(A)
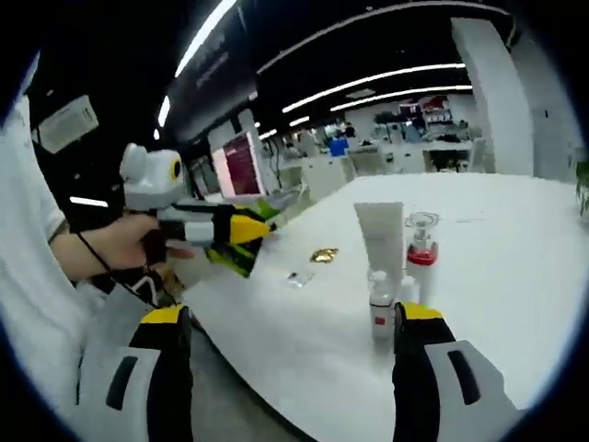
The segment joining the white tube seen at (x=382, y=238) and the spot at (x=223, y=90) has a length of 579 millimeters.
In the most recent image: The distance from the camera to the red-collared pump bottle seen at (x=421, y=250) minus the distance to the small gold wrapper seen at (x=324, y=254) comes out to -319 millimeters.
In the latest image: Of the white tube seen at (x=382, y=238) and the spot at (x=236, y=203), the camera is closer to the white tube seen at (x=382, y=238).
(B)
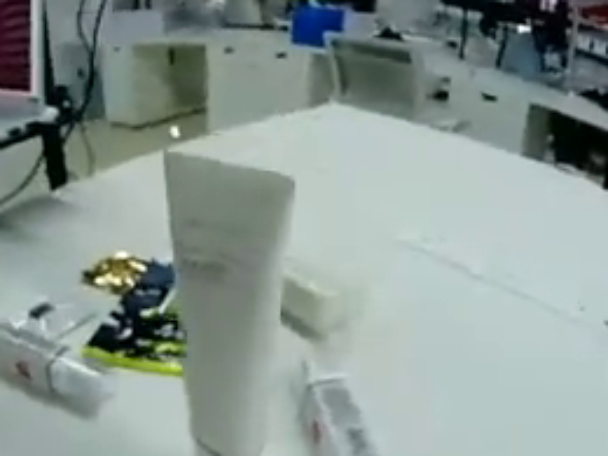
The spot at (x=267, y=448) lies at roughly 287 millimeters from the camera.
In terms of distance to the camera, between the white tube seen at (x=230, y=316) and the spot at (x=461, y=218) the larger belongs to the spot at (x=461, y=218).
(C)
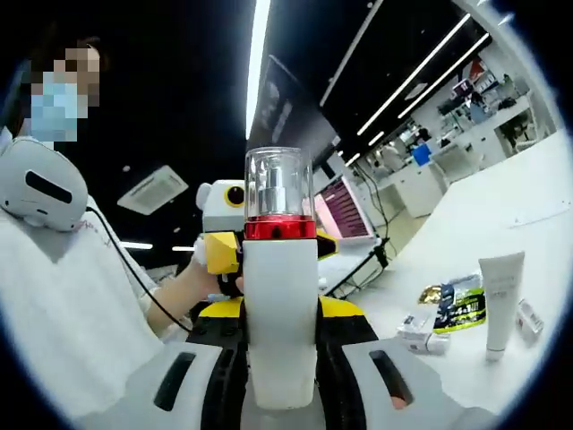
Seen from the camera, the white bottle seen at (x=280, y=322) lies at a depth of 83 millimeters.
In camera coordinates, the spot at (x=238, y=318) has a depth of 80 millimeters.
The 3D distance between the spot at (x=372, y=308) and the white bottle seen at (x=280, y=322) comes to 495 millimeters.
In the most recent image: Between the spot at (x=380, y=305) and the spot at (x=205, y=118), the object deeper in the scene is the spot at (x=205, y=118).
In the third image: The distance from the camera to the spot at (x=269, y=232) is 91 millimeters.
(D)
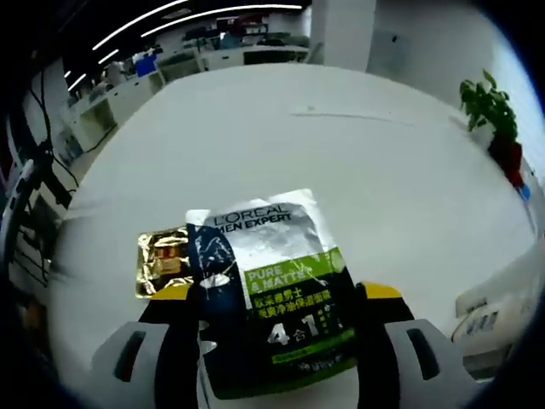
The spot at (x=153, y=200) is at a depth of 173 millimeters.
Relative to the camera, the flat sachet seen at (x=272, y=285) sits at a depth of 107 millimeters.
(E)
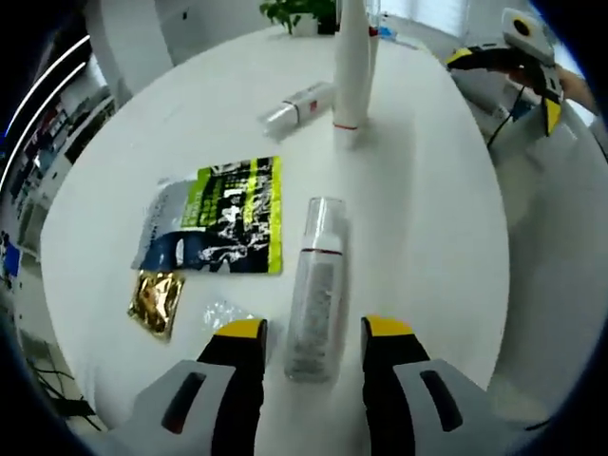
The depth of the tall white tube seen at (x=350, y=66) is 114 millimeters.
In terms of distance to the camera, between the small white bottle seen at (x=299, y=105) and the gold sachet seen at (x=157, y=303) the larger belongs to the small white bottle.
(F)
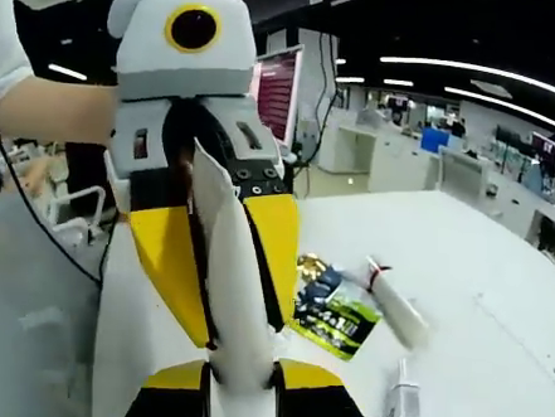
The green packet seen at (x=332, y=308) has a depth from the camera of 335 millimeters.
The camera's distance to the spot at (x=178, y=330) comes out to 279 millimeters.
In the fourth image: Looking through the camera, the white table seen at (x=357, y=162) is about 207 millimeters away.
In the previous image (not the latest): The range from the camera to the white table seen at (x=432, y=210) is 167 millimeters.
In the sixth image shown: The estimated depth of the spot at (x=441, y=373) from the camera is 233 millimeters.
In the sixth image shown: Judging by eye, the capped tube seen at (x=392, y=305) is 323 millimeters from the camera.
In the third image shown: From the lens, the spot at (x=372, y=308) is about 453 millimeters away.
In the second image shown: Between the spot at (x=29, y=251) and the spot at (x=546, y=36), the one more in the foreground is the spot at (x=29, y=251).
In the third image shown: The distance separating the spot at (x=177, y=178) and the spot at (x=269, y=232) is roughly 2918 millimeters.
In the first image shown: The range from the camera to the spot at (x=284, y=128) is 5203 millimeters.
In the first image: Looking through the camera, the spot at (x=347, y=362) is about 213 millimeters away.
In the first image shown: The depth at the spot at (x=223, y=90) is 467 millimeters.
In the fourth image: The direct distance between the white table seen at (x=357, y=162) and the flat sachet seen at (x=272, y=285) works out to 178 millimeters.
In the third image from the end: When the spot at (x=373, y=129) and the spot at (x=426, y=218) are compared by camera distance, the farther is the spot at (x=373, y=129).
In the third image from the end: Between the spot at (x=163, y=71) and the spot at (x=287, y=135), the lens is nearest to the spot at (x=287, y=135).
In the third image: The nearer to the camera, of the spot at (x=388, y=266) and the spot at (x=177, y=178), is the spot at (x=388, y=266).
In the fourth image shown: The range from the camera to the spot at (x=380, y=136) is 252 millimeters.
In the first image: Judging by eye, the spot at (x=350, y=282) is 374 millimeters from the camera.
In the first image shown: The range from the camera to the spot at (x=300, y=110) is 4962 millimeters.
